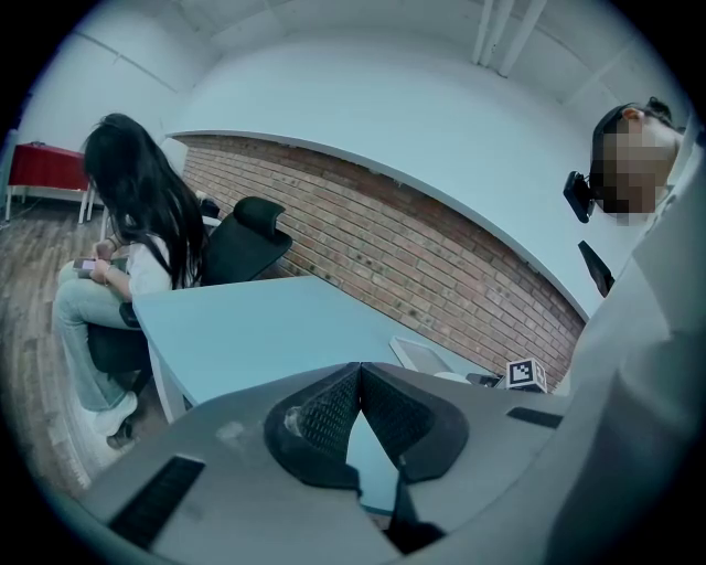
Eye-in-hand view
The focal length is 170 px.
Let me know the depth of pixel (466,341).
32.6 inches
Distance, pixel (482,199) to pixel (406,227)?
16.1 inches
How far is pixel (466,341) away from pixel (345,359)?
31.9 inches
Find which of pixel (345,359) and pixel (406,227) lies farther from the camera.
Pixel (406,227)
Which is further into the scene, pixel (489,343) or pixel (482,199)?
Pixel (489,343)
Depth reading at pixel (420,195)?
32.1 inches
